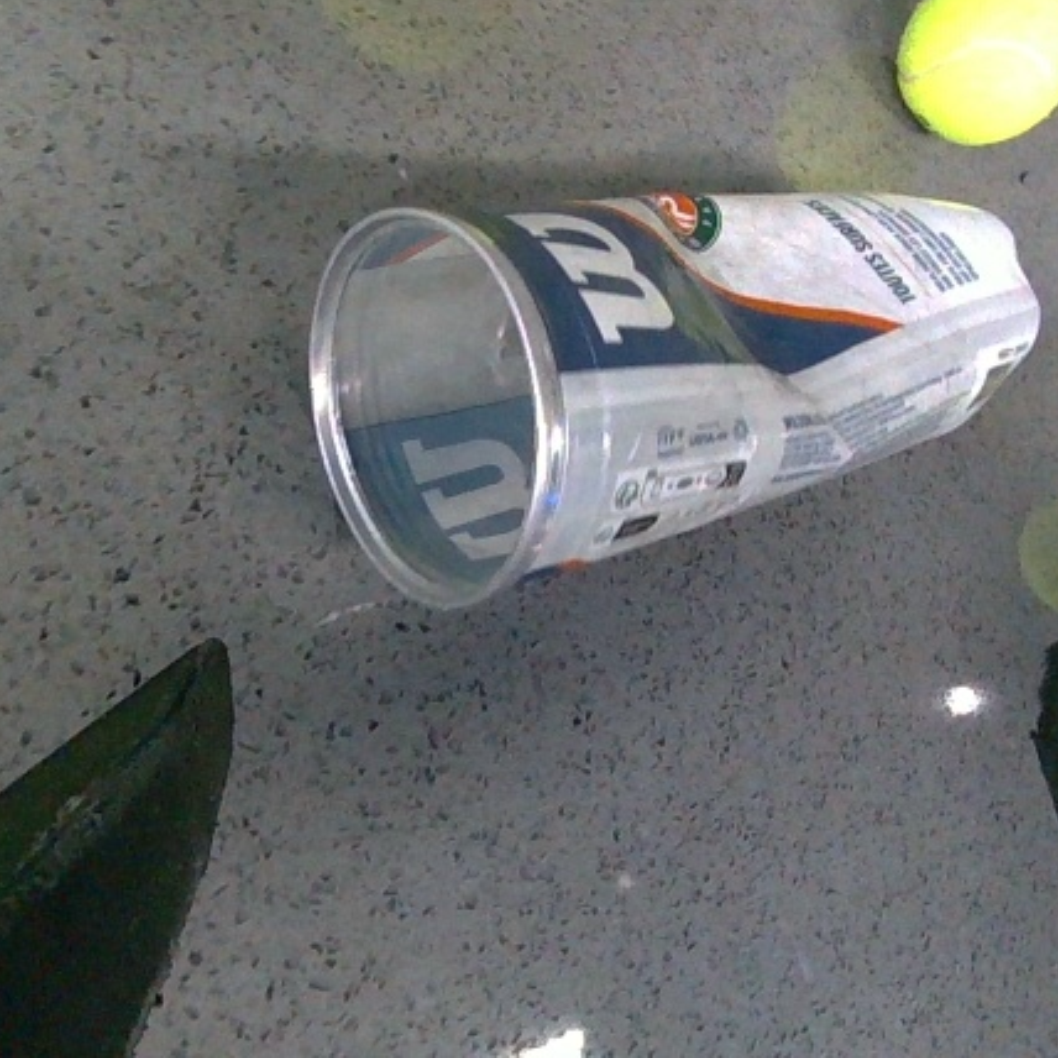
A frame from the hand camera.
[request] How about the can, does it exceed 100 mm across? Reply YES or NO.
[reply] NO
